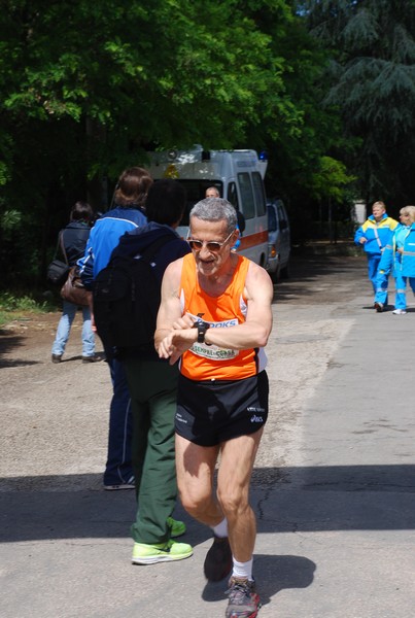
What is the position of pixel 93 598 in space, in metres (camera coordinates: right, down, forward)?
(-0.48, 1.23, 4.78)

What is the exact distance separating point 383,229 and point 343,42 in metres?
23.2

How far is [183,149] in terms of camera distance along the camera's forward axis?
19.3 meters

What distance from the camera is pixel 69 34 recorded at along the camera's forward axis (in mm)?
17641

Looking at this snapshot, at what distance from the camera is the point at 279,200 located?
88.3ft

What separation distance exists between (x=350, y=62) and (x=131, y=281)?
35684 mm

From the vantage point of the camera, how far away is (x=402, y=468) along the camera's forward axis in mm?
7133

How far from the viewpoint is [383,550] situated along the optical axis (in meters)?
5.39

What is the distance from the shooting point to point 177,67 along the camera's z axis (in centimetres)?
1850

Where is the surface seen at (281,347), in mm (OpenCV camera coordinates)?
(870, 453, 13258)

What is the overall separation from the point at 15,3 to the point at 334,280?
1067cm

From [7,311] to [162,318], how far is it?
13962mm

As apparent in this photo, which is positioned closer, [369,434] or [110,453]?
[110,453]

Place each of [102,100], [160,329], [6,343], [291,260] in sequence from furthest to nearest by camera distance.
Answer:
[291,260], [102,100], [6,343], [160,329]

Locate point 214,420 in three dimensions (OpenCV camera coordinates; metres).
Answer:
(0.03, 0.45, 4.51)

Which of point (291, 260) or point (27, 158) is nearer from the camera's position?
point (27, 158)

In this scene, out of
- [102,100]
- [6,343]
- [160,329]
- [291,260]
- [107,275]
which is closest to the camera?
[160,329]

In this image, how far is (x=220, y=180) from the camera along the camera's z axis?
19578 millimetres

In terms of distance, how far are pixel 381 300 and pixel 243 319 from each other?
13146 mm

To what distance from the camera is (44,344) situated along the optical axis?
1453 centimetres

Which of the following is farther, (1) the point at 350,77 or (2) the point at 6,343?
(1) the point at 350,77

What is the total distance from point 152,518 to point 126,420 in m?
1.20

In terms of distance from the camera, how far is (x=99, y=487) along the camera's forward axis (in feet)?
22.4
